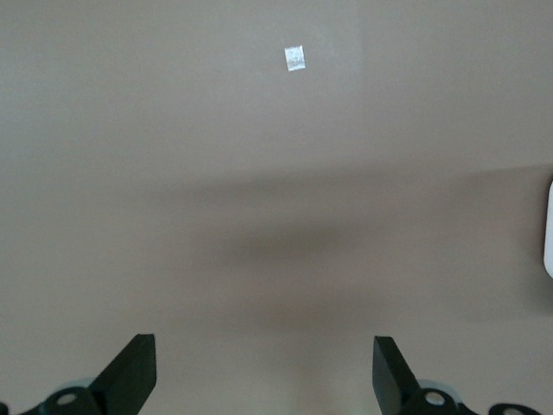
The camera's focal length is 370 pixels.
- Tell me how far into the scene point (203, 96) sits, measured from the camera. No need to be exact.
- 20 in.
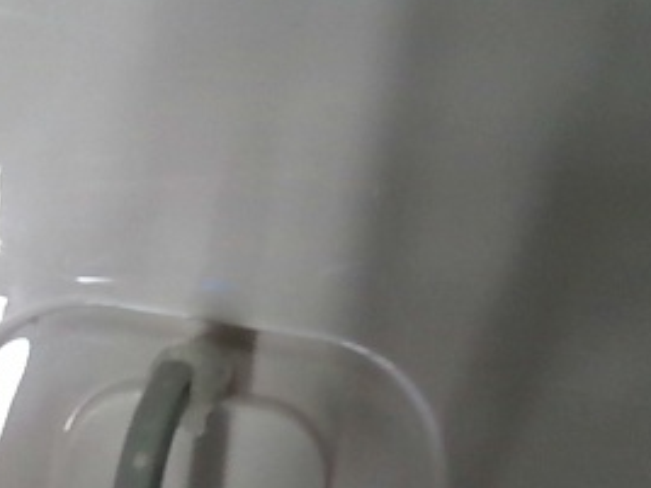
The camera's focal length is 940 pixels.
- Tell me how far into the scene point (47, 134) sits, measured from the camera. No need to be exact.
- 6 in.
